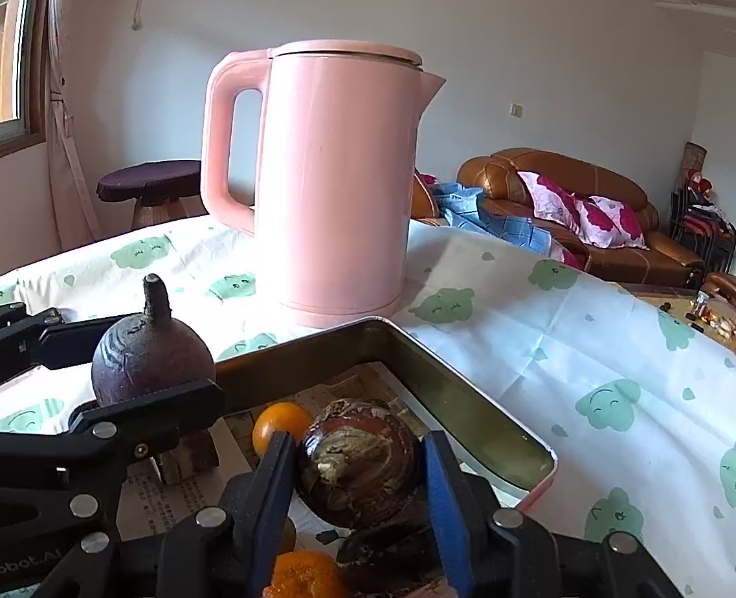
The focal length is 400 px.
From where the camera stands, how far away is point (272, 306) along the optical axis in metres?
0.335

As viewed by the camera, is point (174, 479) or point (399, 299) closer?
point (174, 479)

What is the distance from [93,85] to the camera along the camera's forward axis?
163.8 cm

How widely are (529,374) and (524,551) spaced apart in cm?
26.1

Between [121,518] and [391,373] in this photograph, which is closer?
[121,518]

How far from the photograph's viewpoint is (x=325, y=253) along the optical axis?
30.3cm

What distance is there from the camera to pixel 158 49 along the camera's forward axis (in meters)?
1.700

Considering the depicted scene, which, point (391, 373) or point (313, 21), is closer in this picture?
point (391, 373)

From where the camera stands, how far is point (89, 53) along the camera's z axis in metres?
1.532

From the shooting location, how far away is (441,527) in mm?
83

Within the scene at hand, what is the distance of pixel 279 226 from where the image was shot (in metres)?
0.308

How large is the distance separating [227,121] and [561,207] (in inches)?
88.70

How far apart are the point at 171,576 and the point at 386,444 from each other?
0.069 m

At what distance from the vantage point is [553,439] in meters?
0.238

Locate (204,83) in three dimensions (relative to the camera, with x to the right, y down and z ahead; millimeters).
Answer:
(-914, -1262, 1898)

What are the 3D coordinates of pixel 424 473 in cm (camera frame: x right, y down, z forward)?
(1.7, 5.1, 10.8)

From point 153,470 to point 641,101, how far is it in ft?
13.572
